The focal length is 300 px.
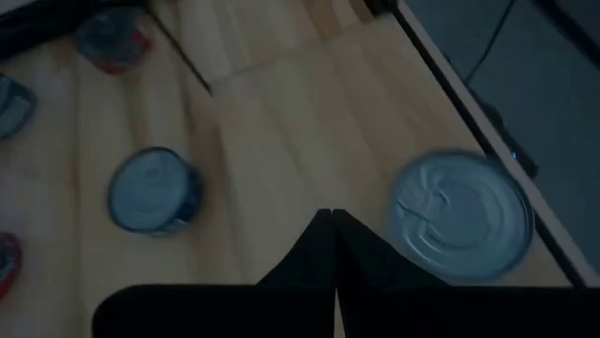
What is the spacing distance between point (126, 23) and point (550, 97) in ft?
4.564

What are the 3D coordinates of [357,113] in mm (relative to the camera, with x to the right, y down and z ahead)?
(49, -49, 263)

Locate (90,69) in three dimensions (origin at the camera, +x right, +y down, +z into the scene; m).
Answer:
(-0.292, -0.140, 0.416)

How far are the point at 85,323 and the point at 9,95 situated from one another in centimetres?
30.0

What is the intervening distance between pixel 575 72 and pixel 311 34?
4.338 ft

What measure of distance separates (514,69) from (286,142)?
1342mm

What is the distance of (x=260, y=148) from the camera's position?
0.268 meters

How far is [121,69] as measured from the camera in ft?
1.284

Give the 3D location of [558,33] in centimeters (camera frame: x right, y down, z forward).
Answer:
(105.3, -56.1, 123.4)

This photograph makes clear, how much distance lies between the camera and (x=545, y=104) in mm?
1130

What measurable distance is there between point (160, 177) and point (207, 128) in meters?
0.079

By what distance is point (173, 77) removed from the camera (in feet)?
1.247

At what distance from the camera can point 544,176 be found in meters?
1.031

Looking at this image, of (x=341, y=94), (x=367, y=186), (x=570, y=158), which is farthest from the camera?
(x=570, y=158)

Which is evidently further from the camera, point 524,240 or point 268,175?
point 268,175

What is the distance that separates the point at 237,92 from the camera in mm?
296

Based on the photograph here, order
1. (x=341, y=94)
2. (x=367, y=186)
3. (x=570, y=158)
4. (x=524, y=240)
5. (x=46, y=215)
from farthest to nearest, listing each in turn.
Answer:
(x=570, y=158) → (x=46, y=215) → (x=341, y=94) → (x=367, y=186) → (x=524, y=240)

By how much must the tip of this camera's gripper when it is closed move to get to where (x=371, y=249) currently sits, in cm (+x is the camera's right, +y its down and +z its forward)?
(0.6, 0.0, -3.6)

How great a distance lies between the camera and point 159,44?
40.8 cm

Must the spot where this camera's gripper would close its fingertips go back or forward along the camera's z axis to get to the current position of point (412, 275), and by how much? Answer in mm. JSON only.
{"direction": "back", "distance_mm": 48}

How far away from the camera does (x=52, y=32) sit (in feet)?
1.463

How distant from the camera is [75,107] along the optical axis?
393 mm

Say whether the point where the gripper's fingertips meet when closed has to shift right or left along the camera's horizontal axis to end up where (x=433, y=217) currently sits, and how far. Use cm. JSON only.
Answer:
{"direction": "right", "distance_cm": 7.3}

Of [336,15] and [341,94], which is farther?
[336,15]

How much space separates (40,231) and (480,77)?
4.680ft

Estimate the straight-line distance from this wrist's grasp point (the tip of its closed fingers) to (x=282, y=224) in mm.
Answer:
136

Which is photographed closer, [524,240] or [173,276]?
[524,240]
